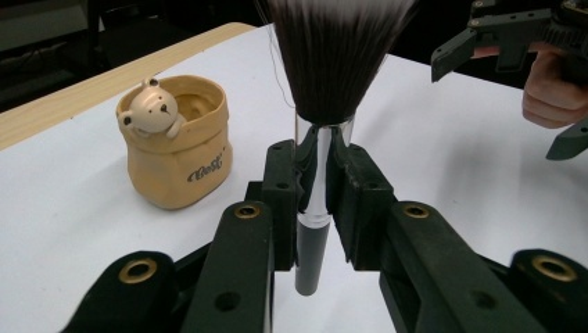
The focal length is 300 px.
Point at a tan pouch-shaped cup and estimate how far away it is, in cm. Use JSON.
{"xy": [176, 142], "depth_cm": 20.1}
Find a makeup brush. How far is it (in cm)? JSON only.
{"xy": [323, 63], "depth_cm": 6.8}
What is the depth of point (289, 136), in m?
0.323
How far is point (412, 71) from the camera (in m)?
0.461
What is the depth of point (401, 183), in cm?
28.3
